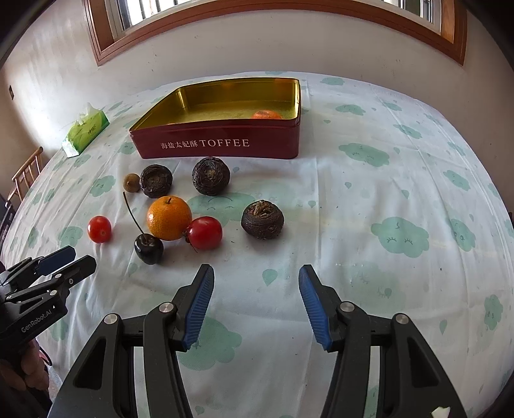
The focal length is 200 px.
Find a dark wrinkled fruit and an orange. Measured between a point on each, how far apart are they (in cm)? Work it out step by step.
Dark wrinkled fruit: pixel (263, 219), depth ≈ 15.3 cm
Orange: pixel (168, 216), depth ≈ 14.9 cm
Difference in the image plane ≈ 7.6 cm
Depth difference = 15.3 - 14.9 = 0.4 cm
Total distance = √(difference in the image plane² + depth difference²) = √(7.6² + 0.4²) = 7.6 cm
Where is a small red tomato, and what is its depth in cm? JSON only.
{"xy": [99, 227], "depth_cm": 16.1}
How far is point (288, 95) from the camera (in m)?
0.304
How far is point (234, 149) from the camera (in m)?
0.222
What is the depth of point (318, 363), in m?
0.104
